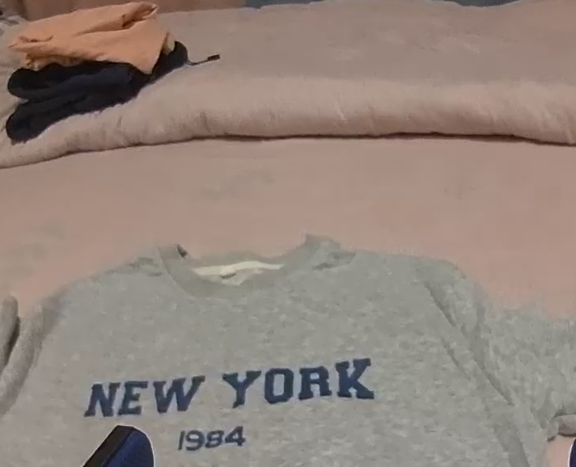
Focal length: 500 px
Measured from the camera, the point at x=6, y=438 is 31 centimeters away.
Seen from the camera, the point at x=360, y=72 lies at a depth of 71 centimeters.
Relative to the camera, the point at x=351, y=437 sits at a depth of 28 centimeters.
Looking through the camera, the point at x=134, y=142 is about 74 centimeters away.
